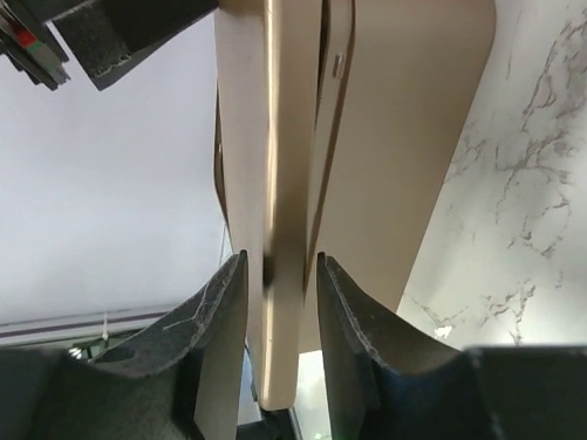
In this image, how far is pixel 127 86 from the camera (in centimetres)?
45.5

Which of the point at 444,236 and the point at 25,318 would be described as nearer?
the point at 444,236

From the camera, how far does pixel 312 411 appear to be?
1.203 ft

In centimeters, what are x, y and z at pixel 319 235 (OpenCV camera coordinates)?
(1.0, 0.6, 18.2)

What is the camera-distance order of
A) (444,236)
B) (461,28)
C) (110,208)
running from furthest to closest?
(110,208)
(444,236)
(461,28)

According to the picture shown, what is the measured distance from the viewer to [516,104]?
147 mm

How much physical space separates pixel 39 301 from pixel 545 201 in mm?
709

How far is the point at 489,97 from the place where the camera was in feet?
0.52

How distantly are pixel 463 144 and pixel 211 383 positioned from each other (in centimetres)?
13.6

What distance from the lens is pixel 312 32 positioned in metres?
0.11

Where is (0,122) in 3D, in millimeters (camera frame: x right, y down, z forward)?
(-294, -98, 448)

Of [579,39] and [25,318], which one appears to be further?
[25,318]

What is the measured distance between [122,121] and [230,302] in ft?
1.43

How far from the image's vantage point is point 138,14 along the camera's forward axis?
23.3 cm

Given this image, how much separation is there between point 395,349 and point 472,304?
113mm

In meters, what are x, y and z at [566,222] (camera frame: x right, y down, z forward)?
(0.080, 0.001, 0.134)

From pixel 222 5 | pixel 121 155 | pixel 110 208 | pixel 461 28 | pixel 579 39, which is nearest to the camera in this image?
pixel 579 39

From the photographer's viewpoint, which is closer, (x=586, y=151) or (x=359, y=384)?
(x=359, y=384)

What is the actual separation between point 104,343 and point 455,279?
66.7cm

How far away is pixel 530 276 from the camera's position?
0.15m

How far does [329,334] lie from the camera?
0.10 metres

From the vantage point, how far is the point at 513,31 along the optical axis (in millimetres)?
144

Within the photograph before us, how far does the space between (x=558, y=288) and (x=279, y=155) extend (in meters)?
0.09
